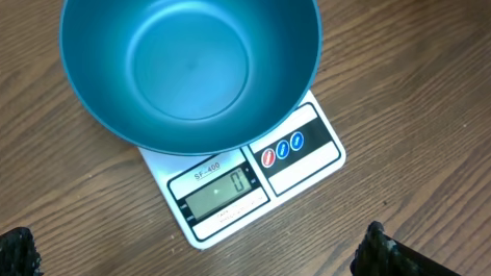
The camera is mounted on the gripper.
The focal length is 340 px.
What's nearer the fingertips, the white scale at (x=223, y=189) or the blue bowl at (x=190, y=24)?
the white scale
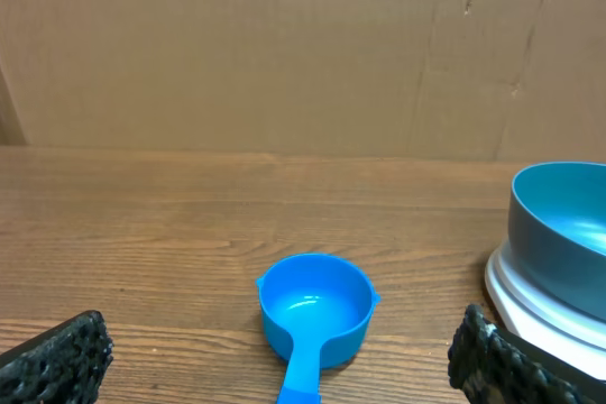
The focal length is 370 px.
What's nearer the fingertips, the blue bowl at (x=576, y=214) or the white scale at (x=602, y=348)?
the white scale
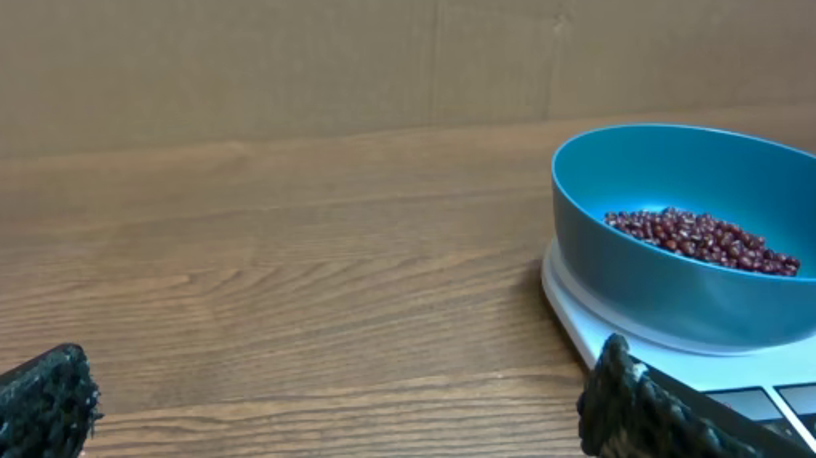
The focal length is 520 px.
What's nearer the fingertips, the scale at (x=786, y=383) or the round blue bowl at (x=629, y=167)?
the scale
